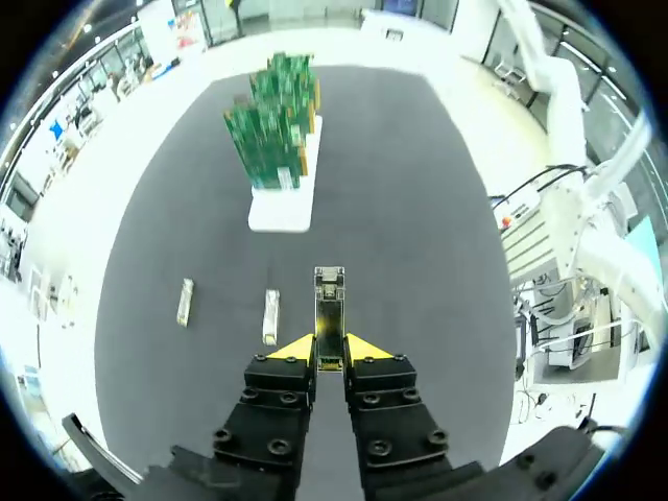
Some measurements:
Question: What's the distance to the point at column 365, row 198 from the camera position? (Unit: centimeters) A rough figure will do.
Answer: 29 centimeters

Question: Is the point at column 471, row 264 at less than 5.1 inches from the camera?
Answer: no

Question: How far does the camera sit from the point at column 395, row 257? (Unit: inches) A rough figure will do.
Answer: 10 inches

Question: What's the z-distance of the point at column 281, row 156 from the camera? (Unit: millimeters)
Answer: 195 millimeters

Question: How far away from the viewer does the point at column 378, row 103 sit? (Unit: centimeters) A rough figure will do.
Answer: 39 centimeters

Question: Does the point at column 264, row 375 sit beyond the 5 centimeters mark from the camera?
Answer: yes

